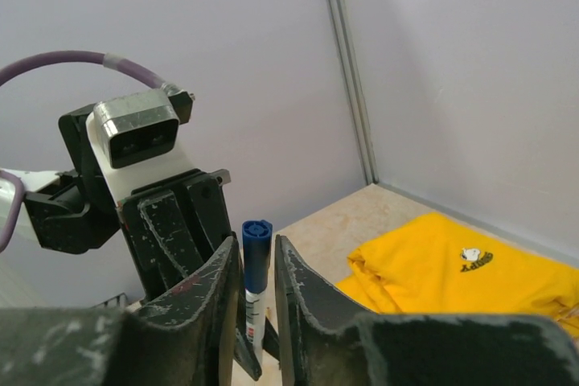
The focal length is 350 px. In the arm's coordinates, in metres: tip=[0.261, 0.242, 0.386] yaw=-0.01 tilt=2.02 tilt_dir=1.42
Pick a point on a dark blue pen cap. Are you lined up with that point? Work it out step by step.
Dark blue pen cap: at (256, 229)
Going straight down, the gripper lands at: (258, 243)
Gap right in the picture ≈ 0.001 m
Gap up in the picture ≈ 0.001 m
Picture right, in the arm's axes = (cos(yaw), sin(yaw)) = (cos(-0.01), sin(-0.01)) = (1.000, -0.010)
Picture up, in the arm's axes = (-sin(yaw), cos(yaw)) = (0.010, 1.000)
Move = gap right × picture right + gap up × picture up = 0.001 × (1.000, -0.010) + 0.001 × (0.010, 1.000) = (0.001, 0.001) m
New position = tip + move = (0.261, 0.242) + (0.001, 0.001) = (0.262, 0.243) m
Length of the move = √(0.001² + 0.001²) = 0.001 m
Lined up (within 0.02 m)? 0.001 < 0.02, so yes
